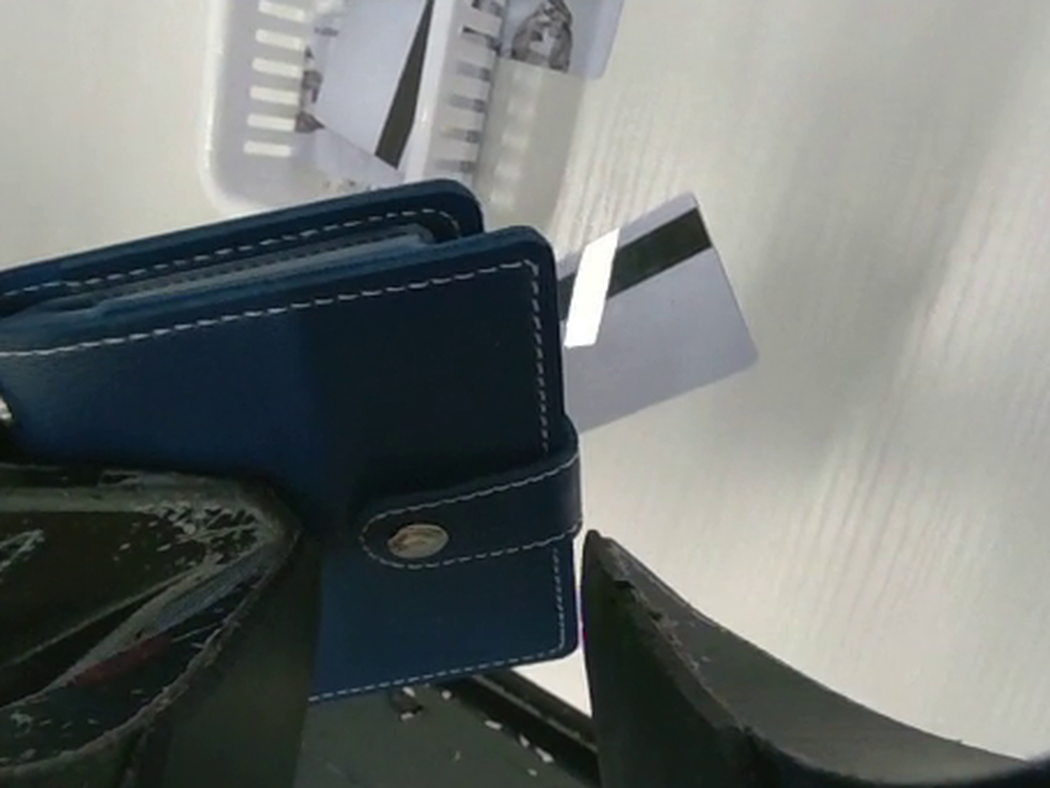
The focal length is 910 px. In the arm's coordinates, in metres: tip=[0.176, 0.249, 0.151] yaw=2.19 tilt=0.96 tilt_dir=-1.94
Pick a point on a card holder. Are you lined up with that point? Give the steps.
Card holder: pixel (351, 353)
Spot straight below the gripper: (449, 558)
Error right in the image ≈ 0.004 m
Error up in the image ≈ 0.034 m
Image right, in the arm's axes = (cos(yaw), sin(yaw)) = (cos(2.19), sin(2.19)) = (-0.580, 0.814)
Image up, in the arm's axes = (-sin(yaw), cos(yaw)) = (-0.814, -0.580)
Move = error right · image right + error up · image up = 0.004 · (-0.580, 0.814) + 0.034 · (-0.814, -0.580) = (-0.030, -0.016) m
Goal = tip + move = (0.176, 0.249) + (-0.030, -0.016) = (0.146, 0.233) m
Length of the move = √((-0.030)² + (-0.016)²) = 0.034 m
Lined up (within 0.02 m)? 0.034 ≥ 0.02, so no
